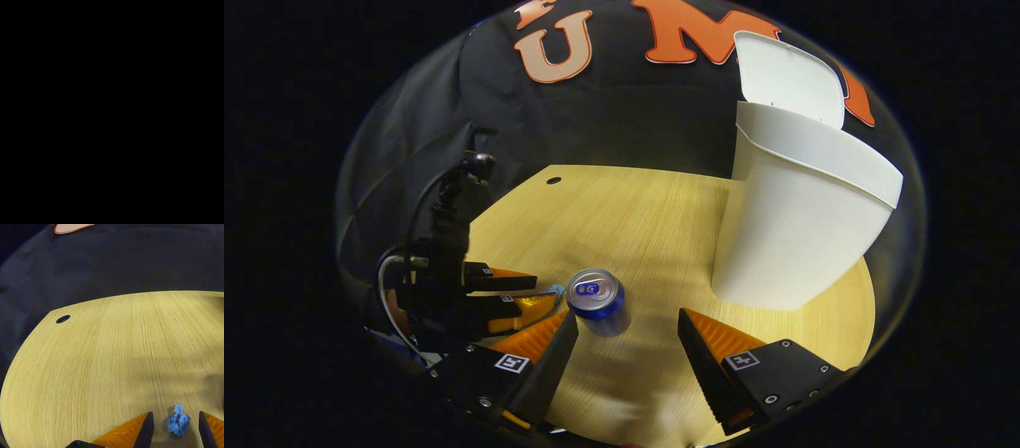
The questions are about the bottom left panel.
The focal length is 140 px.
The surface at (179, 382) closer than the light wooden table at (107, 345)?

yes

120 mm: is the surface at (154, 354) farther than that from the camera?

yes

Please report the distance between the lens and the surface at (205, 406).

13.7 cm

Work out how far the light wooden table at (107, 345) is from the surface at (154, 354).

10.6 cm

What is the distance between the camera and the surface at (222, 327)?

26.3 cm

